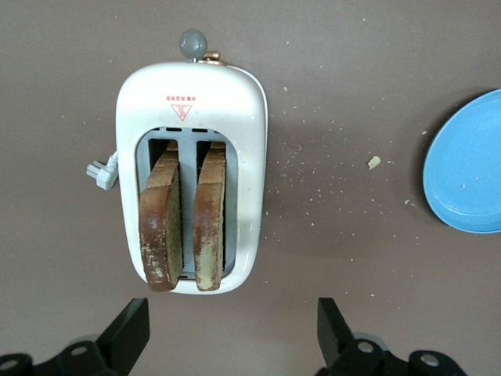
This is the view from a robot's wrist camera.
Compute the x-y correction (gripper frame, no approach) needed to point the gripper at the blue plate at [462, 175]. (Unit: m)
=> right: 0.30, then up: 0.06
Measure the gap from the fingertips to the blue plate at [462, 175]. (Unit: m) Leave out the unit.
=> 0.40
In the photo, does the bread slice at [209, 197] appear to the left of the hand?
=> yes
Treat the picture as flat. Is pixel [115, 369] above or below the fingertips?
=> below
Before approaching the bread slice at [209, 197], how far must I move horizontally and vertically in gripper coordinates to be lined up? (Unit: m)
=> left: 0.02, then up: 0.05
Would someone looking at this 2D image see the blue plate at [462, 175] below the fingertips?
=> no
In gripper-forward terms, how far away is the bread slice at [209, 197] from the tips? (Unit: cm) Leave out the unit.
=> 6
